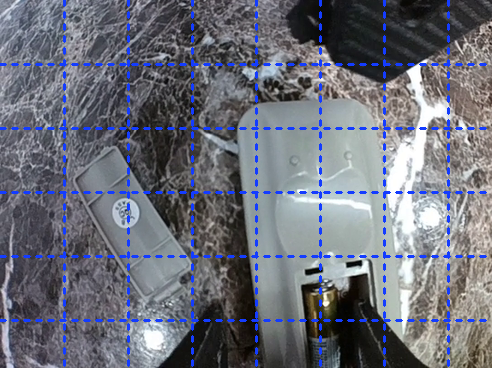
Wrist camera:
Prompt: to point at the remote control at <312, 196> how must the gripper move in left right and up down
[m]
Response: 0.007 metres right, 0.037 metres up.

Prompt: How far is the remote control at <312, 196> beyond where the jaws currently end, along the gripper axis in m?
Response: About 0.016 metres.

